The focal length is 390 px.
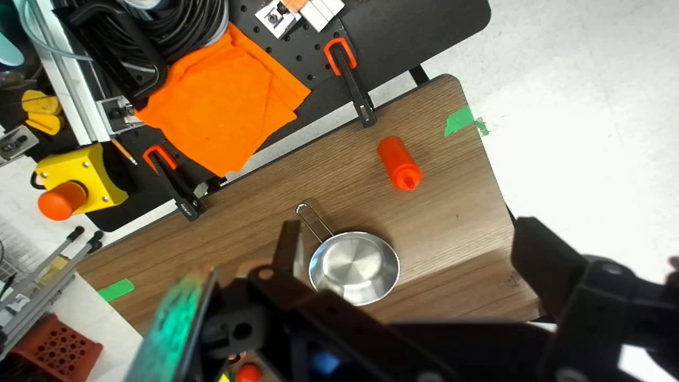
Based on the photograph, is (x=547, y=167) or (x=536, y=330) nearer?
(x=536, y=330)

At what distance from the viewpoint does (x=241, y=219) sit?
568mm

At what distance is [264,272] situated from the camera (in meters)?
0.115

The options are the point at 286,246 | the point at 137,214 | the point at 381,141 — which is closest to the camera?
the point at 286,246

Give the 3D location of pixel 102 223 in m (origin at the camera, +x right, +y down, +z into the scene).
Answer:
(-0.340, 0.047, 0.561)

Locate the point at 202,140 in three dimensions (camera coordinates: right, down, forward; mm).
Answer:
(-168, -63, 482)

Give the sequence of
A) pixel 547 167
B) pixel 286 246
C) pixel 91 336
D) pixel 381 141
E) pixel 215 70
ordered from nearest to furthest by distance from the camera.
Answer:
pixel 286 246 → pixel 215 70 → pixel 381 141 → pixel 547 167 → pixel 91 336

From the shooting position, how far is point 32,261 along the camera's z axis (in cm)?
141.9

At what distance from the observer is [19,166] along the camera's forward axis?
1.258 metres

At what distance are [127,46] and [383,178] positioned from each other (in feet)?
1.124

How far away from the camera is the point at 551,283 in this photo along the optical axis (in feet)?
0.438

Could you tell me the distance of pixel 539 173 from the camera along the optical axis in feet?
4.394

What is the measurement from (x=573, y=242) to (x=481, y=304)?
3.457 feet

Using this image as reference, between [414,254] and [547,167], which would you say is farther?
[547,167]

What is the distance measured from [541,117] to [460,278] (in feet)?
2.801

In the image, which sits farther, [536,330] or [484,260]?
[484,260]

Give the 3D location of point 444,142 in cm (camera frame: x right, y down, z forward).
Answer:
(14.1, -6.4, 52.2)

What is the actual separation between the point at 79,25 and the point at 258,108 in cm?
19.2

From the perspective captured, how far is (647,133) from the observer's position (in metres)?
1.283

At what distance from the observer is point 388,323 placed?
26.13 inches

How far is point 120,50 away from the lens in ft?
1.386

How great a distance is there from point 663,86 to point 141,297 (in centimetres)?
153.6

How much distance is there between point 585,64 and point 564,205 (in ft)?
1.617
